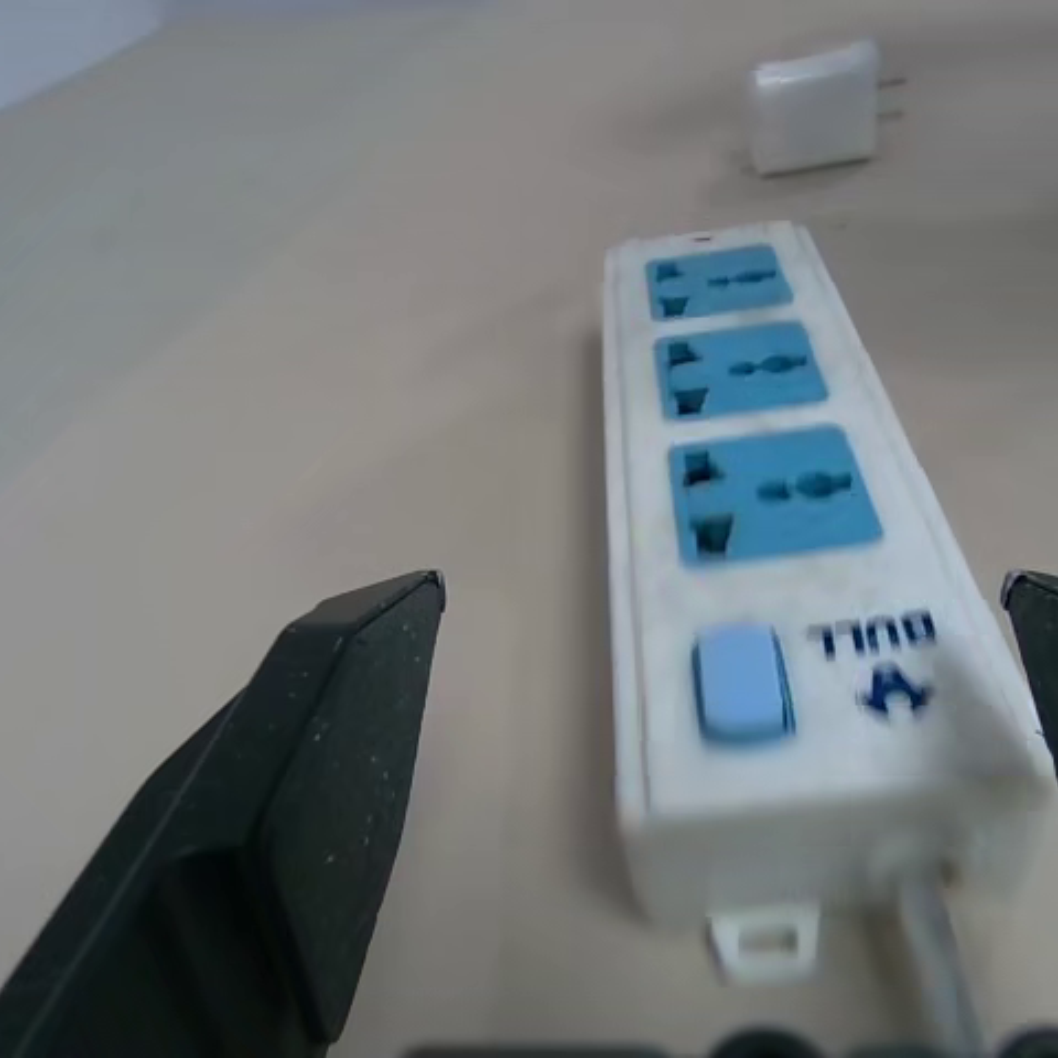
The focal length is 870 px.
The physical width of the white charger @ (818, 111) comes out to 48 mm.
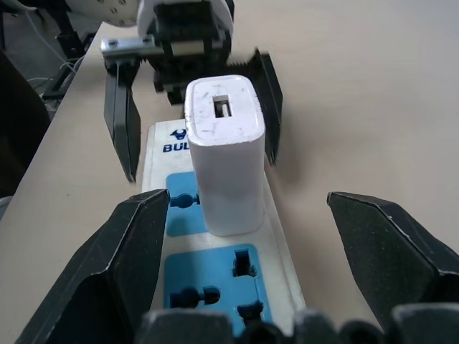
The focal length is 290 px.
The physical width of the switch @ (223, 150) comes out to 23 mm.
